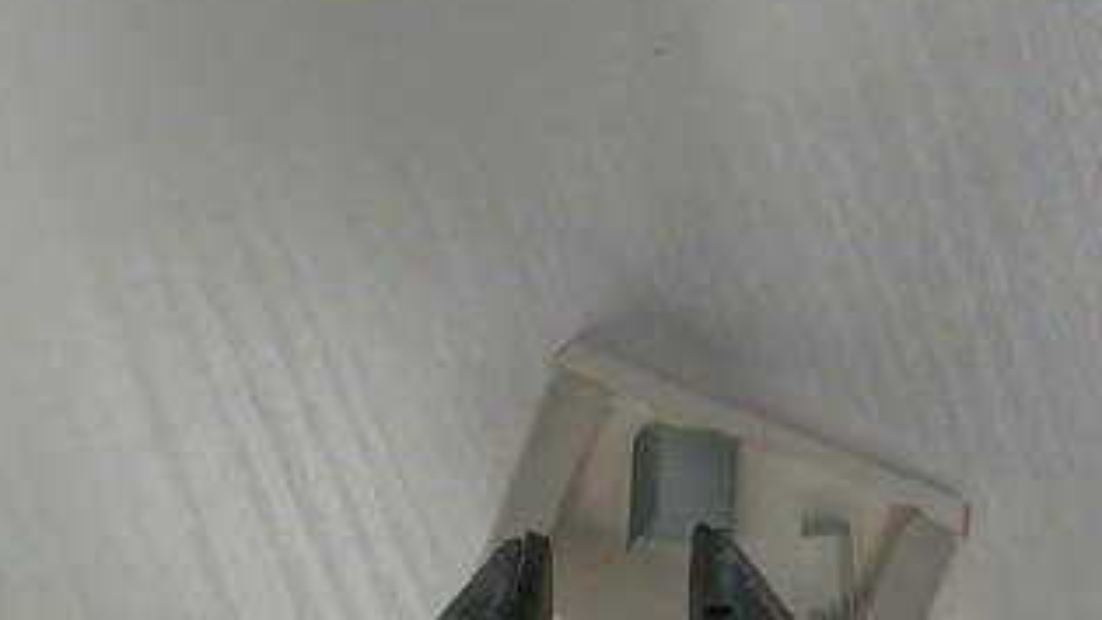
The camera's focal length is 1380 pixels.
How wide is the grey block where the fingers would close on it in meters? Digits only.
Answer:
0.013
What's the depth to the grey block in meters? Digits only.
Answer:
0.170
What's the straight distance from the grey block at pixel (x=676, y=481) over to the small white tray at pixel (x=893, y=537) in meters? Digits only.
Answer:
0.028
